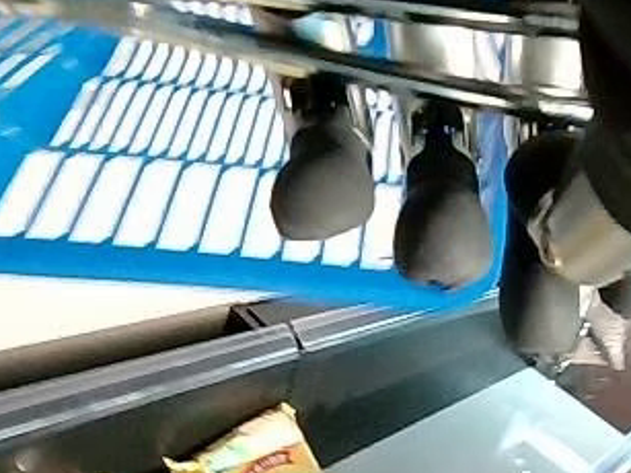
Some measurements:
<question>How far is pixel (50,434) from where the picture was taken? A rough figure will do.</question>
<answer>~668 mm.</answer>
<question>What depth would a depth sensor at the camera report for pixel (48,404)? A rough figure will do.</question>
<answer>~683 mm.</answer>
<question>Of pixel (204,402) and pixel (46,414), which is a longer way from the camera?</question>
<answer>Pixel (204,402).</answer>
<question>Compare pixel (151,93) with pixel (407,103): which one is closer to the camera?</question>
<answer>Pixel (407,103).</answer>
